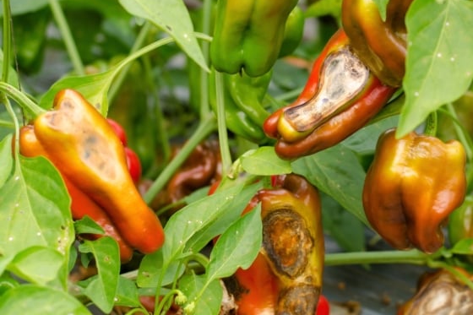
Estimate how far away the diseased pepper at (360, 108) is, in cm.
123.1
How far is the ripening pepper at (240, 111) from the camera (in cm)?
134.0
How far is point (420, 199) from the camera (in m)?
1.256
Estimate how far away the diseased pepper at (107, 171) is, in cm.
122.5
